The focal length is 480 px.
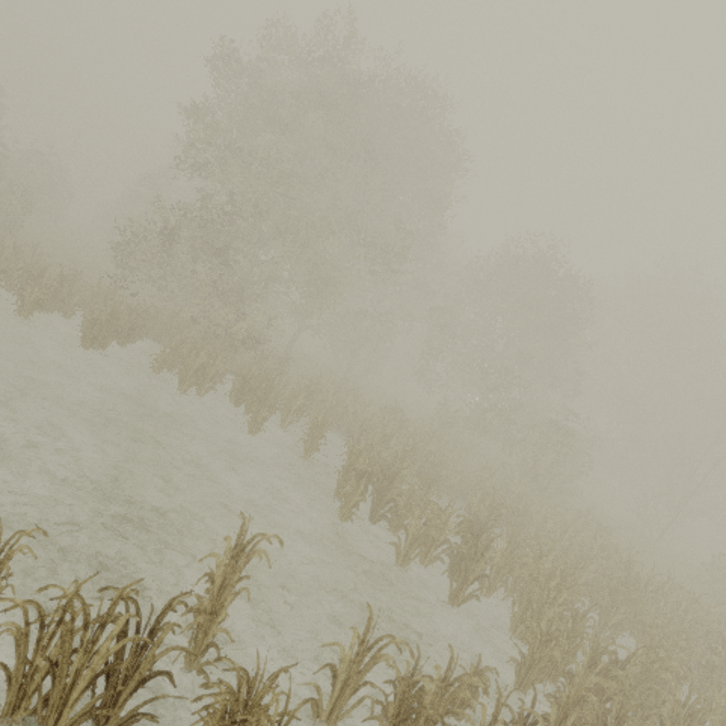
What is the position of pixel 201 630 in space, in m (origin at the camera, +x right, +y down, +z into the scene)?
(-1.96, 3.23, 5.78)

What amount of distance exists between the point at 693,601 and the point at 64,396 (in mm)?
17950

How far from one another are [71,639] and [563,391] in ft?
88.5

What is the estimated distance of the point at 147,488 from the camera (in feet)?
32.4

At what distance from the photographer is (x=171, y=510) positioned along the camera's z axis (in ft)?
31.2

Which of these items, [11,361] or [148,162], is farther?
[148,162]

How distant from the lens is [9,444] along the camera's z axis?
9169 millimetres

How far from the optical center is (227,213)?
16509 mm

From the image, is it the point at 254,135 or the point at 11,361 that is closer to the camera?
the point at 11,361

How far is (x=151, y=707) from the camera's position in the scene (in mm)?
5629

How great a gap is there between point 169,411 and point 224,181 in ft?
28.4

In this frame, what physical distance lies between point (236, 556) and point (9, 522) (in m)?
3.76

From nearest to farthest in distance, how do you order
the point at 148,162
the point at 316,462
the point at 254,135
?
the point at 316,462
the point at 254,135
the point at 148,162

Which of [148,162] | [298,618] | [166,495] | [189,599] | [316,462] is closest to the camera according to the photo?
[189,599]

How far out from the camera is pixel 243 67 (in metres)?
17.7

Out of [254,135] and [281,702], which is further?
[254,135]

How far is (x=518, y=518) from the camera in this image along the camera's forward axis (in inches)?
629

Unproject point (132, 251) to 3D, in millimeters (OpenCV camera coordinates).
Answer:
(-8911, -4300, 18359)

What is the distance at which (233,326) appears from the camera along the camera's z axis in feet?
61.0

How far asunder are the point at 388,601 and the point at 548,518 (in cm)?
800

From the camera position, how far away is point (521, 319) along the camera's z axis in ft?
78.2

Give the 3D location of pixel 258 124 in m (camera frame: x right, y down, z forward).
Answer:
(-3.82, -8.70, 17.54)

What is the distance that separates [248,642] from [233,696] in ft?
9.41
